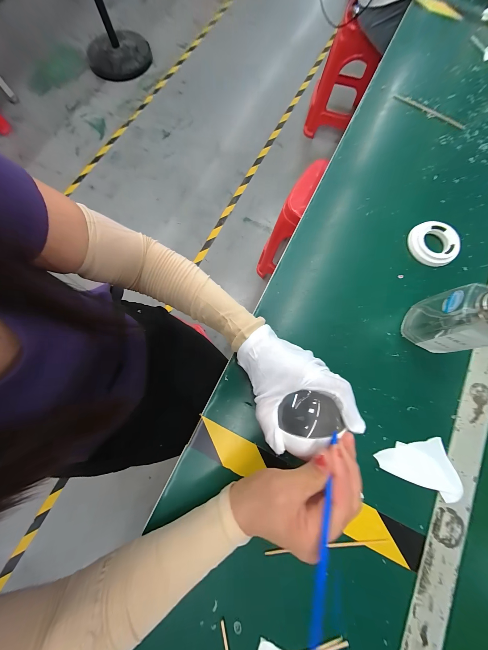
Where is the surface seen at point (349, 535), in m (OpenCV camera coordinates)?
(0.122, 0.245, 0.241)

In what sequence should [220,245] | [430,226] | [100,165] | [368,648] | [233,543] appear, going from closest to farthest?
1. [233,543]
2. [368,648]
3. [430,226]
4. [220,245]
5. [100,165]

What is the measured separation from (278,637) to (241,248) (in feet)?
4.162

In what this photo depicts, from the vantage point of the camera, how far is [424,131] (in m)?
0.389

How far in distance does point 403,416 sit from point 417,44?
77.9 cm

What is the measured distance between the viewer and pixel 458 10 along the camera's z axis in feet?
1.618

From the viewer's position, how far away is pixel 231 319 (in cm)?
25.0

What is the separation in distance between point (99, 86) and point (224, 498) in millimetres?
2580

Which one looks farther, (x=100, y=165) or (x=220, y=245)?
(x=100, y=165)

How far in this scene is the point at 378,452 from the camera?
0.852ft

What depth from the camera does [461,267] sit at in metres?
0.327

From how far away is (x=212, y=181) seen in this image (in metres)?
1.321

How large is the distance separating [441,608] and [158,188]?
1849 mm

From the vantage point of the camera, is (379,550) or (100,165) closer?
(379,550)

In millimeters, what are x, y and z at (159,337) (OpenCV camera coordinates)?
(-212, 32, 525)

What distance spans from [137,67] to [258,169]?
49.10 inches

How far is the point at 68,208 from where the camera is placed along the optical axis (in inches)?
7.66

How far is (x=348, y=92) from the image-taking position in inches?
55.71

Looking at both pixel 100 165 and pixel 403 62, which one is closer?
pixel 403 62

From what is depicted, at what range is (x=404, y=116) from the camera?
39.2 centimetres

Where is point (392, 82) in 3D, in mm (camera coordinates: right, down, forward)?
(297, -488, 417)

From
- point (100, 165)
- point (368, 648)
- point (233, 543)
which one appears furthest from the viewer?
point (100, 165)

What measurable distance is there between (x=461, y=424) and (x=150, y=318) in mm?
597
